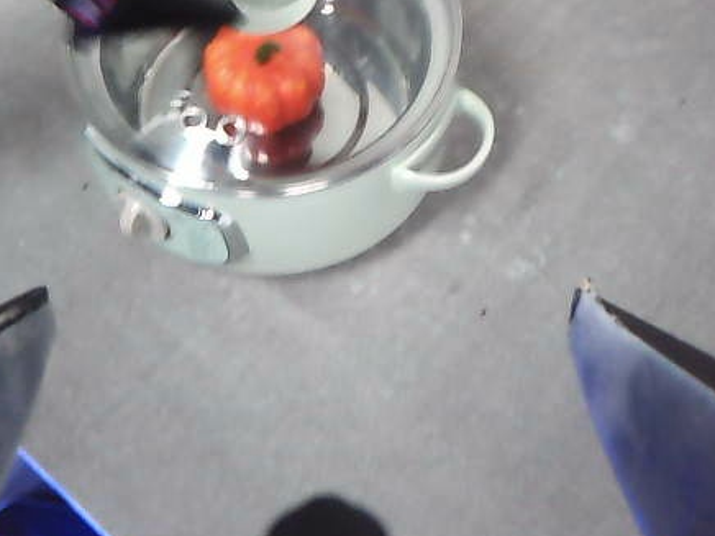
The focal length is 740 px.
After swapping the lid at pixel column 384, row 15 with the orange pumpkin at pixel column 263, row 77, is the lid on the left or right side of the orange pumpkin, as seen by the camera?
left
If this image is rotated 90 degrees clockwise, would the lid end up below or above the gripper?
below
